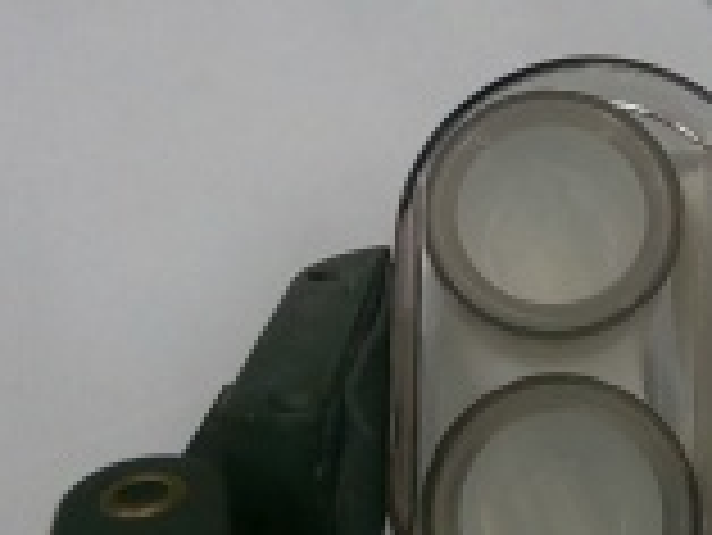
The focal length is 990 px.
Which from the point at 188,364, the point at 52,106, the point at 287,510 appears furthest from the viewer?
the point at 52,106

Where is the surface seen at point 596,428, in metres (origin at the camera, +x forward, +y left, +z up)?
(0.078, -0.020, -0.013)

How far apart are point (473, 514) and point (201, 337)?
0.069 meters

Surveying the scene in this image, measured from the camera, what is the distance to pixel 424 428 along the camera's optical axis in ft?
0.278

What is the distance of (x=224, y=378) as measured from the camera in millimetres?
138

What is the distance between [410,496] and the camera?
0.085 metres

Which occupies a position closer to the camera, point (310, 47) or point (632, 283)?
point (632, 283)

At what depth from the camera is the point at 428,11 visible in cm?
15.7

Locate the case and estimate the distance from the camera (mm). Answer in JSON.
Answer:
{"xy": [560, 210], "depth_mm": 84}

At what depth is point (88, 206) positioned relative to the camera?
15.2 cm

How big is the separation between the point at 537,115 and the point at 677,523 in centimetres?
3.7

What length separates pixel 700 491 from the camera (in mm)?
76

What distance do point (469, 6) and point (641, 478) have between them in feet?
0.323

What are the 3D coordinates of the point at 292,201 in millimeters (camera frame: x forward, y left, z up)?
(147, 9, 10)

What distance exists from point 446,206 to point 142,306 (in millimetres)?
70

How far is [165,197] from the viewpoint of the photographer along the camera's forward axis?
15.1 cm

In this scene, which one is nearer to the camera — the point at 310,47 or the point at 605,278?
the point at 605,278

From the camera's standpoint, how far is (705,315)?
0.080 meters
